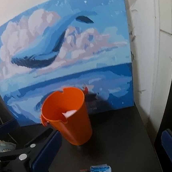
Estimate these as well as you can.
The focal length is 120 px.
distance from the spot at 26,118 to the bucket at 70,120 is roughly 29.1 cm
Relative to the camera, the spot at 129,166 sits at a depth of 25.3 cm.
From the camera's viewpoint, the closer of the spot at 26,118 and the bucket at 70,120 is the bucket at 70,120.
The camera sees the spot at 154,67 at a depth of 37.6 cm.
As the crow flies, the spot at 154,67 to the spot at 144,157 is 29.6 cm.
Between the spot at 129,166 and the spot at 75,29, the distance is 37.9 cm.
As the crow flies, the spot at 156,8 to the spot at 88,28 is 20.1 cm.
